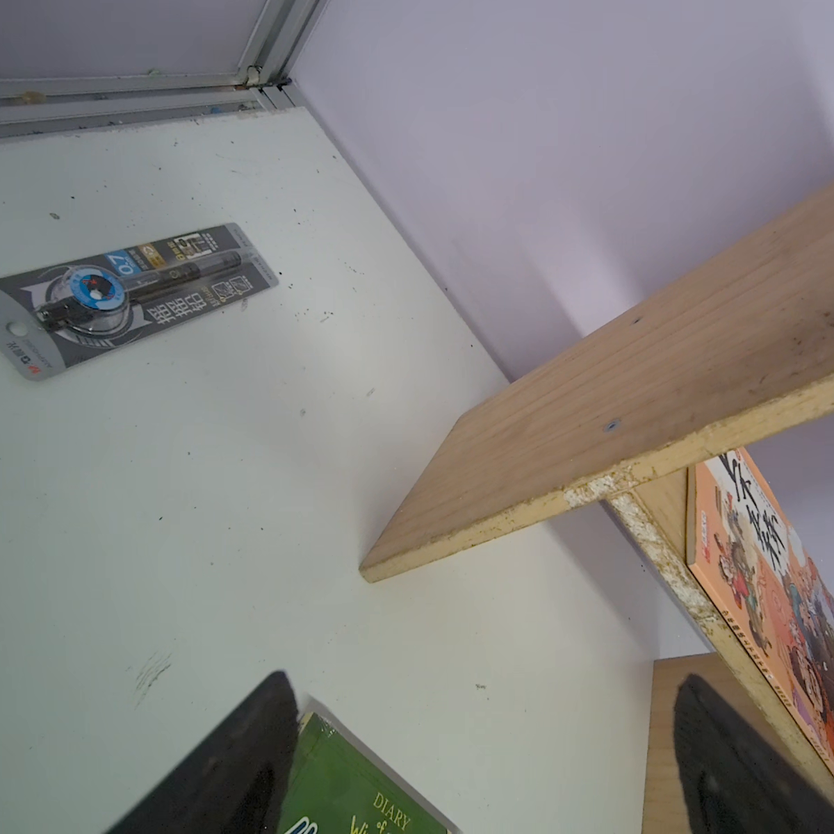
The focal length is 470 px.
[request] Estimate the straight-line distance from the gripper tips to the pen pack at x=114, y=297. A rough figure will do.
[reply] 12 in from the fingertips.
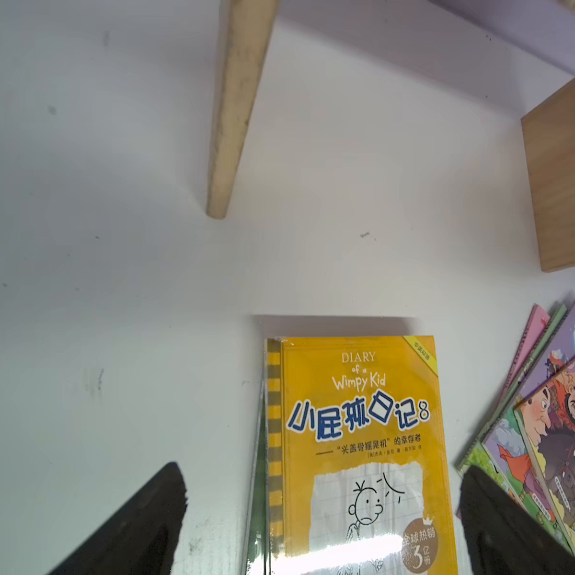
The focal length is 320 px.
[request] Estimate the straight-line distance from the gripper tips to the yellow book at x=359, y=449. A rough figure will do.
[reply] 6 in from the fingertips.
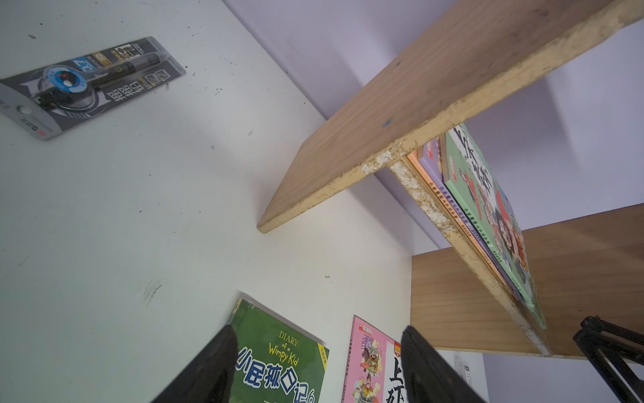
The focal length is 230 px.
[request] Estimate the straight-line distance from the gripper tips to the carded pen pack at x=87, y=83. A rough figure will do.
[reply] 13 in from the fingertips.
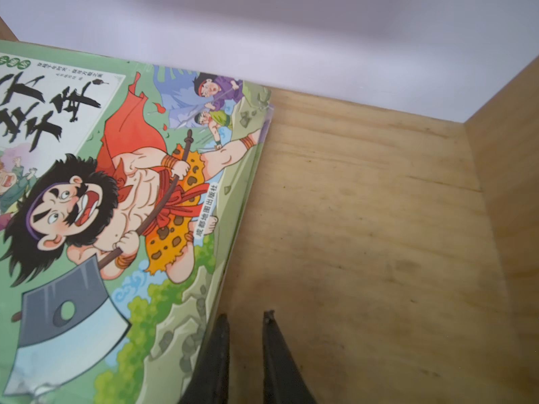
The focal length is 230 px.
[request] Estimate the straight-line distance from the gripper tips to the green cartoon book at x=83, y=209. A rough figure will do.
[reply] 4 in from the fingertips.
